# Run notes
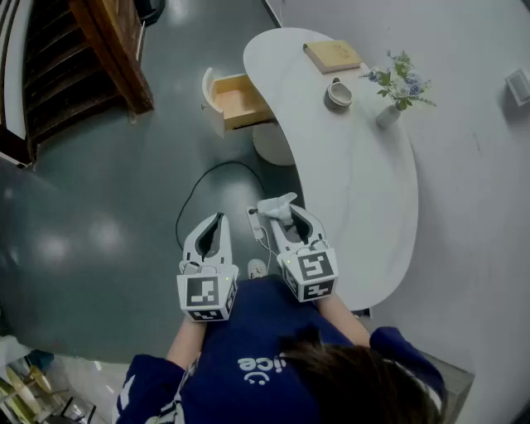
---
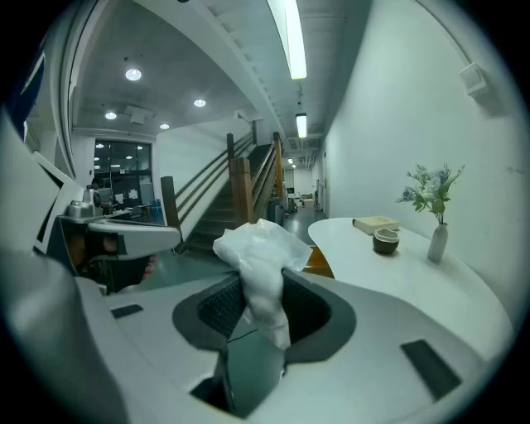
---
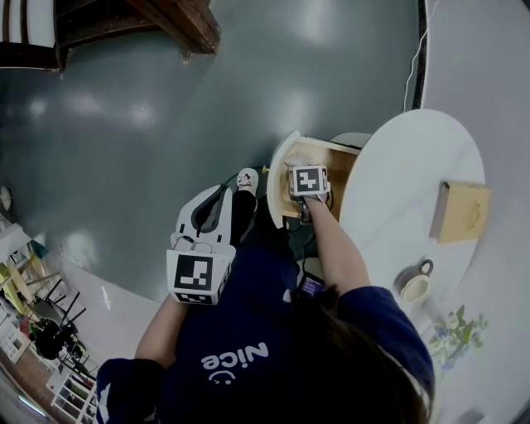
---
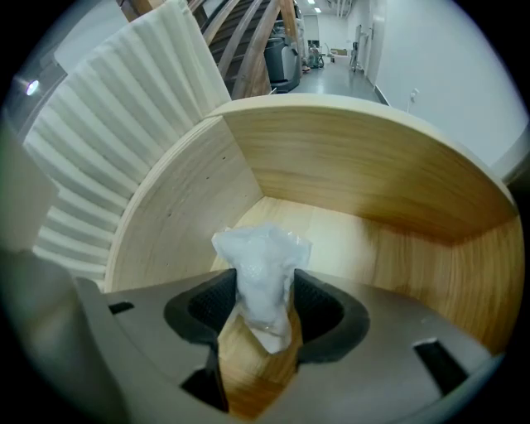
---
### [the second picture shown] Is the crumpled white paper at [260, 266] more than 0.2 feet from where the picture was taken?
Yep

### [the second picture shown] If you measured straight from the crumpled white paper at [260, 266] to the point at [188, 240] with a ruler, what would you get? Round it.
The direct distance between the crumpled white paper at [260, 266] and the point at [188, 240] works out to 8 feet.

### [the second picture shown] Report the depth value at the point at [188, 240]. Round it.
The point at [188, 240] is at a depth of 7 feet.

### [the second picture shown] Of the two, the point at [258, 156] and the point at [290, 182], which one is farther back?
Comparing the point at [290, 182] and the point at [258, 156], the more distant object is the point at [290, 182].

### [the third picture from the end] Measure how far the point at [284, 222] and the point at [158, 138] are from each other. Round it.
As the crow flies, the point at [284, 222] to the point at [158, 138] is 10 feet.

